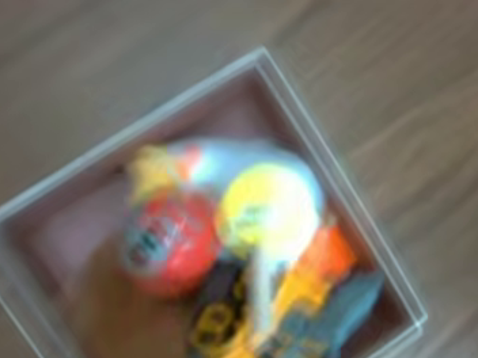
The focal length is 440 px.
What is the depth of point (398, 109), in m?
0.352
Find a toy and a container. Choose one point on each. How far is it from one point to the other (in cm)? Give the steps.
Toy: at (170, 248), depth: about 24.4 cm
Container: at (29, 246), depth: about 32.3 cm
Difference in the image plane: about 12.0 cm
Depth difference = 32.3 - 24.4 = 7.9 cm
Straight-line distance = sqrt(difference in the image plane^2 + depth difference^2) = sqrt(12.0^2 + 7.9^2) = 14.4 cm
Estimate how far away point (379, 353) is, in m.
0.272
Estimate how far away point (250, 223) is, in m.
0.269
